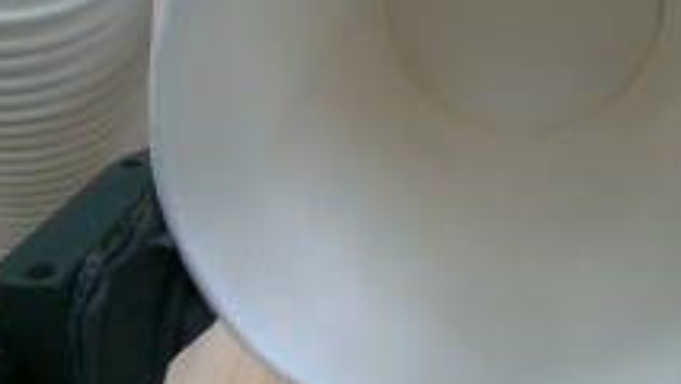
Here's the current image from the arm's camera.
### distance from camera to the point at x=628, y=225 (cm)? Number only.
9.1

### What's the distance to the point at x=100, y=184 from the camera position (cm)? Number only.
9.2

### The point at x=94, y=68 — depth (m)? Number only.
0.177

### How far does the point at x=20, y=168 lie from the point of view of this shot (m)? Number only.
0.193

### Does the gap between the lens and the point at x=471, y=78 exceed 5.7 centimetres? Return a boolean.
True

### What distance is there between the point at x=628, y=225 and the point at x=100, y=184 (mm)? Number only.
70

